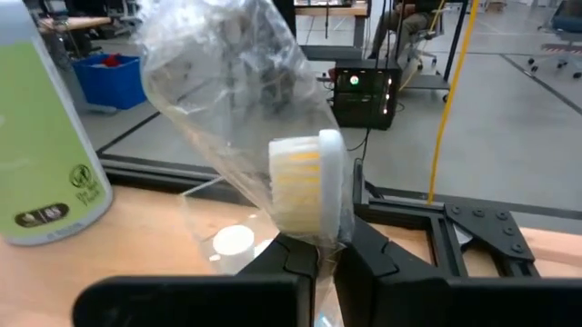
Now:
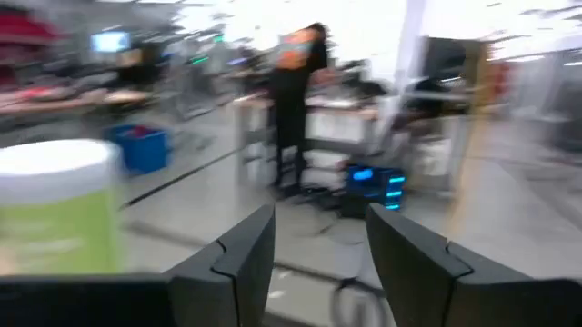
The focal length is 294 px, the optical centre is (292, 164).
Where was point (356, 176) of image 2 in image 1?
[350, 82]
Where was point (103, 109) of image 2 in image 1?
[68, 40]
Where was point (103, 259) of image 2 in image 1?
[46, 139]
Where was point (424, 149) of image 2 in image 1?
[421, 47]
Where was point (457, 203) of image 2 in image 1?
[451, 100]
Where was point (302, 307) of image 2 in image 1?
hidden
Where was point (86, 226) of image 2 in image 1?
[3, 94]
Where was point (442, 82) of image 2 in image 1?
out of view
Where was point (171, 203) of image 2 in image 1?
[162, 133]
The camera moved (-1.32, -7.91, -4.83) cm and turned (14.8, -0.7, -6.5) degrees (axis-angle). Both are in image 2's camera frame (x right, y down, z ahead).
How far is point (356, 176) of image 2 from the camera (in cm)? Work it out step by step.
Same point in image 1: (350, 82)
Lens distortion: small
Corrected for the turn = (350, 82) rotated by (-14.8, 0.7, 6.5) degrees = (356, 167)
Disparity in y = 167 − 176 = -9 px, too small to triangulate
Depth by eye ≈ 229.1 cm
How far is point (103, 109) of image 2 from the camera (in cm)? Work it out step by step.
Same point in image 1: (68, 40)
Lens distortion: small
Corrected for the turn = (68, 40) rotated by (-14.8, 0.7, 6.5) degrees = (101, 101)
Disparity in y = 101 − 109 = -8 px, too small to triangulate
Depth by eye ≈ 269.9 cm
